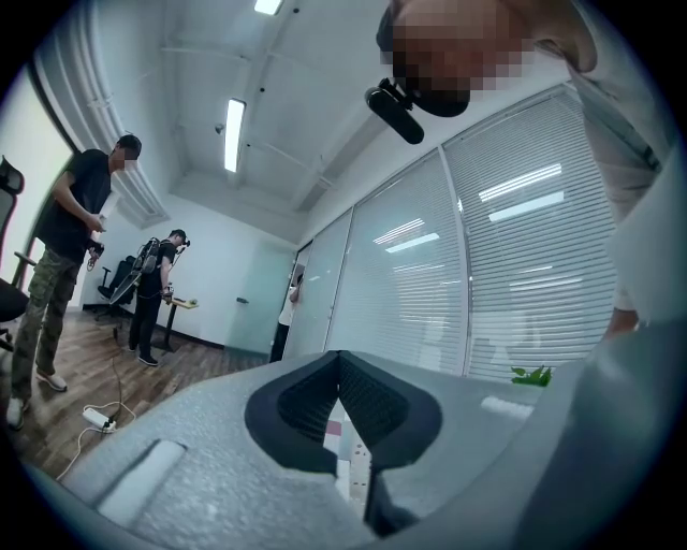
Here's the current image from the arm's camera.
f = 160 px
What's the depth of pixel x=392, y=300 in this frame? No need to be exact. 98 cm.
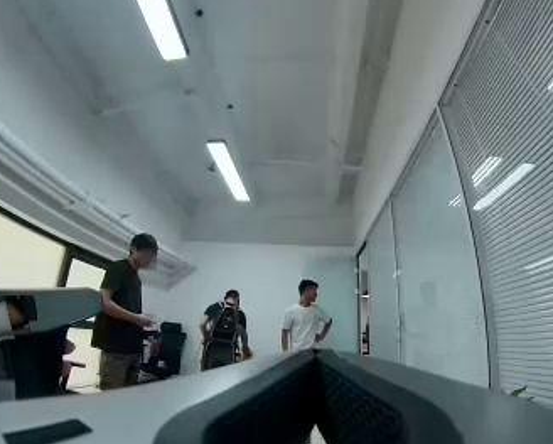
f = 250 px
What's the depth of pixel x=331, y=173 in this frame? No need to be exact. 385 cm.
